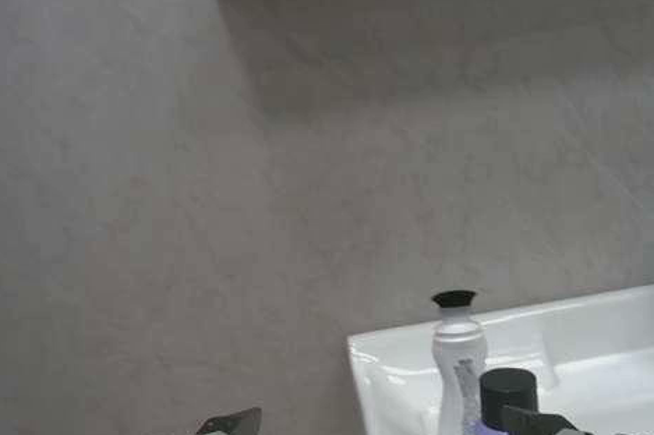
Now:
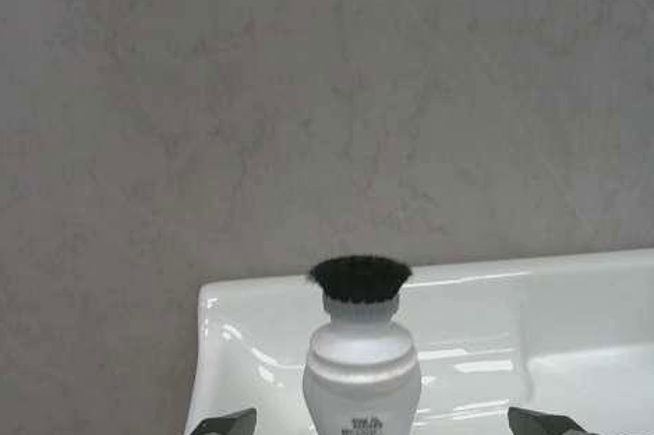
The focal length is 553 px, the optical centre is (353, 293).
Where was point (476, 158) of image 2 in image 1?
[502, 246]
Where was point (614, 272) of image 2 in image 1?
[600, 306]
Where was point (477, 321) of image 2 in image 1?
[517, 344]
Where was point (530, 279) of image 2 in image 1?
[547, 315]
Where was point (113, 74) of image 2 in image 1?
[298, 223]
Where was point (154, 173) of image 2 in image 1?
[318, 274]
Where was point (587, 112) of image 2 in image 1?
[564, 212]
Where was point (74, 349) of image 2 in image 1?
[269, 386]
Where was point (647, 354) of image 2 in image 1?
[633, 357]
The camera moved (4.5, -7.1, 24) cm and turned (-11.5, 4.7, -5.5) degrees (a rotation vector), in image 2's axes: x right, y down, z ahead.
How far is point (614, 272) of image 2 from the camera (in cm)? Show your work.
Same point in image 1: (600, 306)
Lens distortion: small
Corrected for the turn = (600, 306) rotated by (11.5, -4.7, 5.5) degrees = (553, 217)
Parallax in x = 553 - 614 = -61 px
Pixels from centre = 553 - 353 = 200 px
Depth = (focal length · move right - pixels from centre · move ahead) / parallax = (553 · 4.5 - 200 · 24) / (-61) = (2488.5 - 4800) / (-61) = -2311.5 / (-61) = 37.9 cm
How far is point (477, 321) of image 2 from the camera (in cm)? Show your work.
Same point in image 1: (517, 344)
Lens distortion: small
Corrected for the turn = (517, 344) rotated by (11.5, -4.7, 5.5) degrees = (468, 246)
Parallax in y = 246 - 321 = -75 px
Pixels from centre = 246 - 293 = -47 px
Depth = (focal length · move down - pixels from centre · move ahead) / parallax = (553 · (-7.1) - (-47) · 24) / (-75) = (-3926.3 - (-1128)) / (-75) = -2798.3 / (-75) = 37.3 cm
